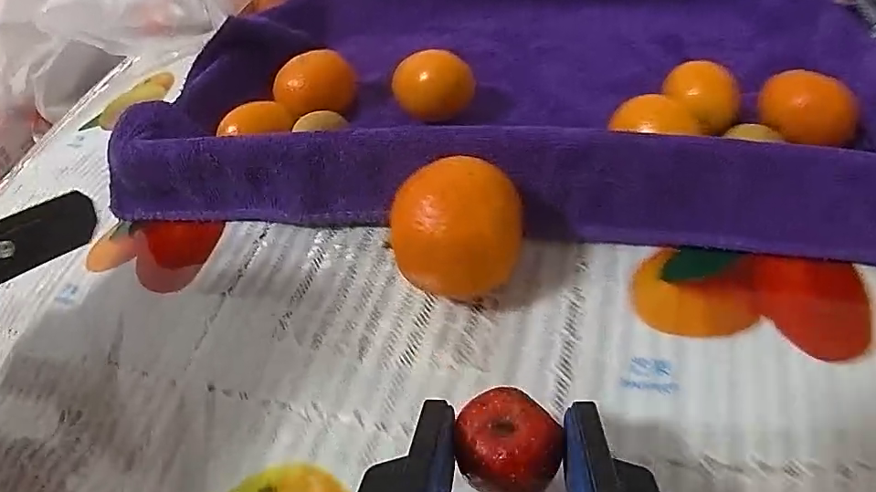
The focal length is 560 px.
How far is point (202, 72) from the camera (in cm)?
25.0
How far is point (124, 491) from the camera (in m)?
0.13
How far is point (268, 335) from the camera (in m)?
0.17
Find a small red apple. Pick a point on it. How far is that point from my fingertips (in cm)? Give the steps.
Where the fingertips would meet: at (513, 430), depth ≈ 12.9 cm
Small red apple: at (505, 444), depth ≈ 10.2 cm
Forward = object depth - fingertip depth = 10.2 - 12.9 = -2.7 cm
Right of the fingertips ≈ -0.2 cm
Down from the fingertips ≈ -0.5 cm
Total distance = √(forward² + right² + down²) = √((-2.7)² + (-0.2)² + (-0.5)²) = 2.8 cm
